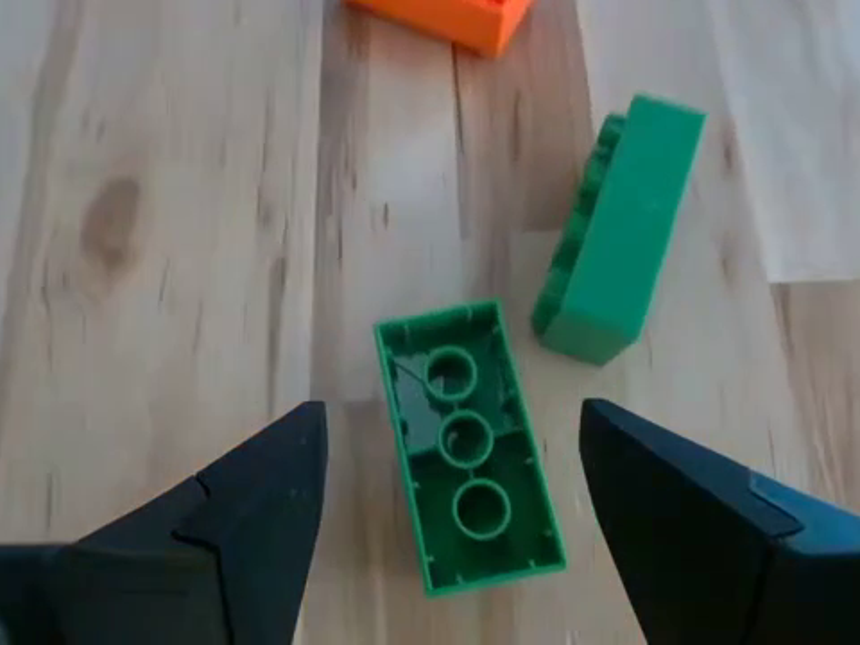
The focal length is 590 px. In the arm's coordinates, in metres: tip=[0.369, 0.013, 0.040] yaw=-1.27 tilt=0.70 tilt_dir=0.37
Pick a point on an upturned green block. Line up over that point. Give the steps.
Upturned green block: at (468, 448)
Spot straight below the gripper: (456, 443)
Gap right in the image ≈ 0.003 m
Gap up in the image ≈ -0.001 m
Image right, in the arm's axes = (cos(yaw), sin(yaw)) = (cos(-1.27), sin(-1.27)) = (0.296, -0.955)
Image up, in the arm's axes = (-sin(yaw), cos(yaw)) = (0.955, 0.296)
Move = gap right · image right + gap up · image up = 0.003 · (0.296, -0.955) + (-0.001) · (0.955, 0.296) = (0.000, -0.003) m
Goal = tip + move = (0.369, 0.013) + (0.000, -0.003) = (0.369, 0.010) m
Distance to move = √(0.000² + (-0.003)²) = 0.003 m
Lined up before moving (within 0.02 m)? 0.003 < 0.02, so yes
